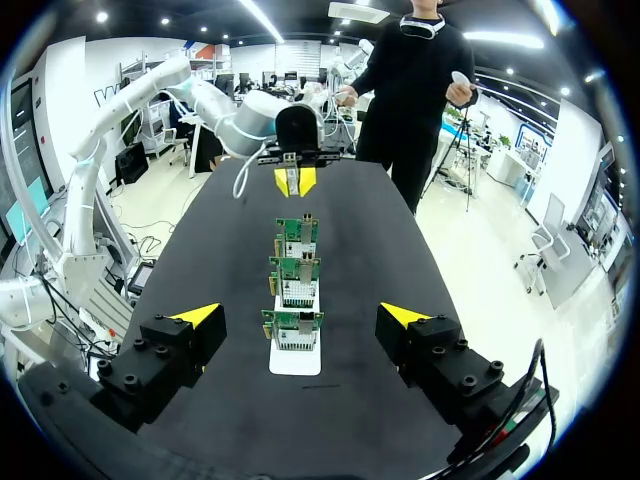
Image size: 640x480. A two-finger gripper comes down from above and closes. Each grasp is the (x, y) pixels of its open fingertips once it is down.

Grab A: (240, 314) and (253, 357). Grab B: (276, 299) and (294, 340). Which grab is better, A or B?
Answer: B

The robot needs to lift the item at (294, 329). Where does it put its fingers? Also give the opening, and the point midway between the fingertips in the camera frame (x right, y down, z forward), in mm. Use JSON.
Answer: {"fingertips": [[270, 338], [306, 304]], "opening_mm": 60, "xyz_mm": [-23, 101, 231]}

